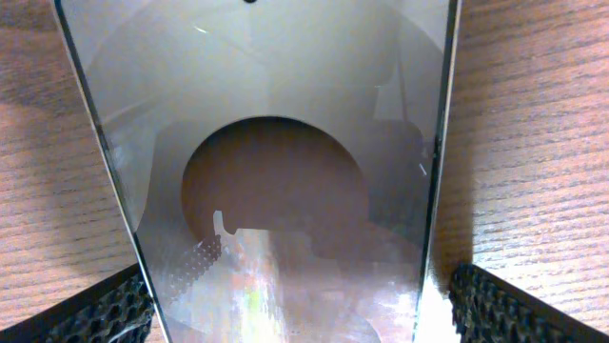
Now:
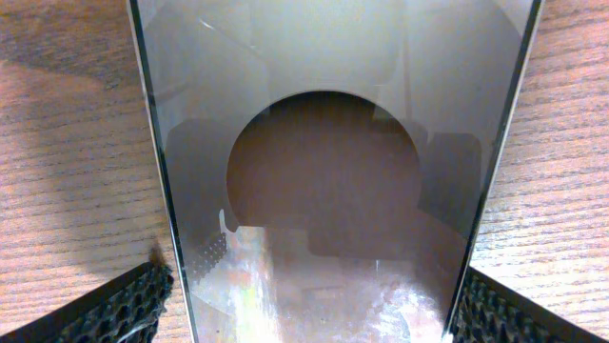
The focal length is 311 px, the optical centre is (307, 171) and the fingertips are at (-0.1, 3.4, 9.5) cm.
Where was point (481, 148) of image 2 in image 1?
[421, 162]
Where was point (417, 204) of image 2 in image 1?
[367, 217]
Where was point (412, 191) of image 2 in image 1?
[361, 204]
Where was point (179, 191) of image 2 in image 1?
[135, 211]
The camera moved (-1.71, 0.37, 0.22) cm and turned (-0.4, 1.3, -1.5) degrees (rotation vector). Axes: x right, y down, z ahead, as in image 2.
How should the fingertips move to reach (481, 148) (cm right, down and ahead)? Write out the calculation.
Match in image 1: (421, 162)
Lens distortion: small
With the camera's turn undone = (421, 162) rotated by (0.4, -1.3, 1.5) degrees = (413, 163)
Shift in x = 413 - 481 = -68 px
Pixels from centre = 413 - 307 = 106 px
Depth = (focal length · move right - pixels from centre · move ahead) / shift = (311 · (-1.71) - 106 · 0.22) / (-68) = (-531.81 - 23.32) / (-68) = -555.13 / (-68) = 8.2 cm
Right of the camera = (x - centre x) · depth / focal length = (481 - 307) · 8.2 / 311 = 4.6 cm
Down from the camera = (y - centre y) · depth / focal length = (148 - 171) · 8.2 / 311 = -0.6 cm
Offset = (right, down, depth) - fingertips = (4.6, -0.6, 8.2) - (-0.1, 3.4, 9.5) = (4.7, -4.0, -1.3) cm
Between the fingers? no
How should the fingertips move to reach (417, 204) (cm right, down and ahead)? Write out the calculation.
Match in image 1: (367, 217)
Lens distortion: small
With the camera's turn undone = (367, 217) rotated by (0.4, -1.3, 1.5) degrees = (358, 216)
Shift in x = 358 - 417 = -59 px
Pixels from centre = 358 - 307 = 51 px
Depth = (focal length · move right - pixels from centre · move ahead) / shift = (311 · (-1.71) - 51 · 0.22) / (-59) = (-531.81 - 11.22) / (-59) = -543.03 / (-59) = 9.2 cm
Right of the camera = (x - centre x) · depth / focal length = (417 - 307) · 9.2 / 311 = 3.3 cm
Down from the camera = (y - centre y) · depth / focal length = (204 - 171) · 9.2 / 311 = 1.0 cm
Offset = (right, down, depth) - fingertips = (3.3, 1.0, 9.2) - (-0.1, 3.4, 9.5) = (3.4, -2.4, -0.3) cm
Between the fingers? no
